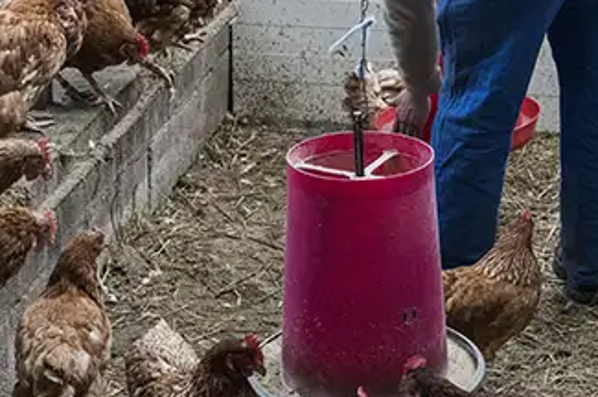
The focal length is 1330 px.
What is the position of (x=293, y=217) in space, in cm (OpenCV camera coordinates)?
(-2, 5, 368)

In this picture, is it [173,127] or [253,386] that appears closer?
[253,386]

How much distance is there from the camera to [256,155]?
24.3 ft

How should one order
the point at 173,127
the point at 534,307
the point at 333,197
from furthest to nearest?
the point at 173,127 > the point at 534,307 > the point at 333,197

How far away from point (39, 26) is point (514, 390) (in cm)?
232

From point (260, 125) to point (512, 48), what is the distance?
3503 millimetres

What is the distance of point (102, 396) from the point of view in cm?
422

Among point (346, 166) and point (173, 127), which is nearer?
point (346, 166)

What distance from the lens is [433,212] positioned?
370 centimetres

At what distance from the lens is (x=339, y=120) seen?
7.93 m

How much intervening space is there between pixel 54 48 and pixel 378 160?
202 centimetres

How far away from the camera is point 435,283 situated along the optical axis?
3.75 m

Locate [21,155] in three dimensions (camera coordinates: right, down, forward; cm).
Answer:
(-94, -15, 449)

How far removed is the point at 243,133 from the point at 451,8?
10.8 ft

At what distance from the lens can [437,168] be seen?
15.7 ft

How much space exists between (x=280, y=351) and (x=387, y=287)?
632mm

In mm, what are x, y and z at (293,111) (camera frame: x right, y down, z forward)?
(-33, -526, 7987)

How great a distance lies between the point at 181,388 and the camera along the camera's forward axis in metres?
3.88

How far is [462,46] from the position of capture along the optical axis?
463cm

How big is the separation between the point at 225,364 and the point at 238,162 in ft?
11.5

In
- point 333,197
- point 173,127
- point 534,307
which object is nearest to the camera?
point 333,197

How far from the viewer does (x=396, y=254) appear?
3.59m

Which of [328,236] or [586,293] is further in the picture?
[586,293]
